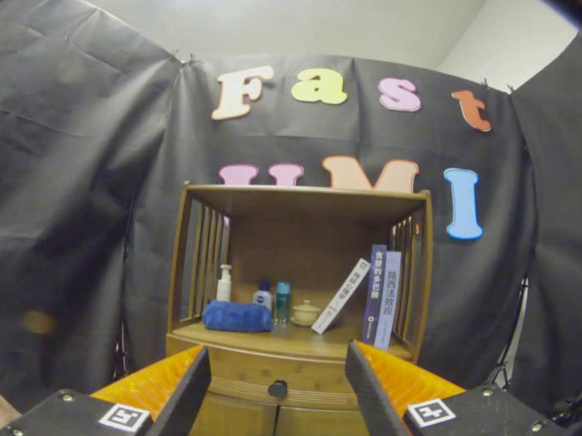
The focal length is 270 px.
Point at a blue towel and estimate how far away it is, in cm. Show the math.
Location: (227, 316)
Opposite edges: (203, 314), (271, 319)
Size in pixels = sqrt((271 - 203)**2 + (319 - 314)**2) = 68 px
Actual size ~ 16.8 cm
Depth = focal length * actual size / size in pixels = 270 * 16.8 / 68 = 66.7 cm
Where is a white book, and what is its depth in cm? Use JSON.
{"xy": [327, 316], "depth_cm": 68.3}
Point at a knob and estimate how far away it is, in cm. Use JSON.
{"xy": [278, 389], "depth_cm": 46.4}
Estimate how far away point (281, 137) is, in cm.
102.1
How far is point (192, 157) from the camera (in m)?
1.025
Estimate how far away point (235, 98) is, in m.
1.084
